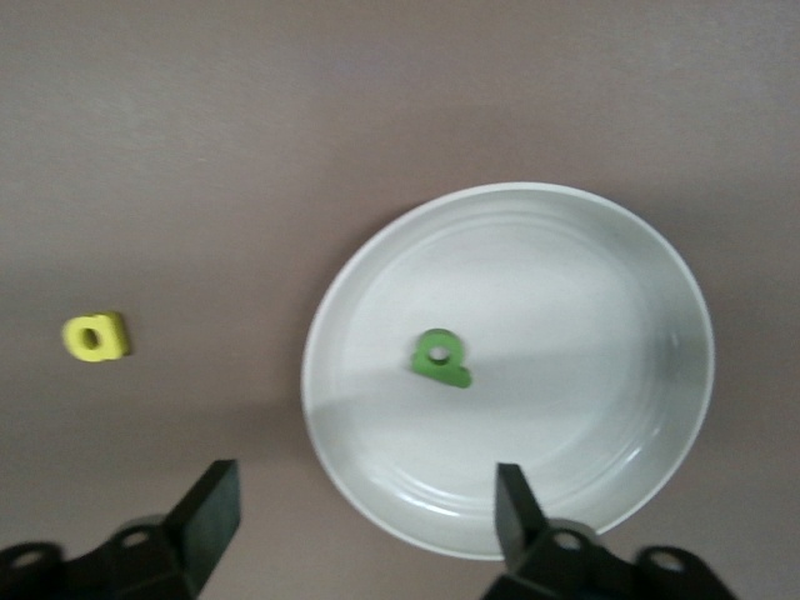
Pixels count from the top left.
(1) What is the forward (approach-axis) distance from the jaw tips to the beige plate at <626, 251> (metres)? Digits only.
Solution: 0.07
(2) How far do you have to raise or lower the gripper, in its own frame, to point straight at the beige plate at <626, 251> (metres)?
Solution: up: 0.08
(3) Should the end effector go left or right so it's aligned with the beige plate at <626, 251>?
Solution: right
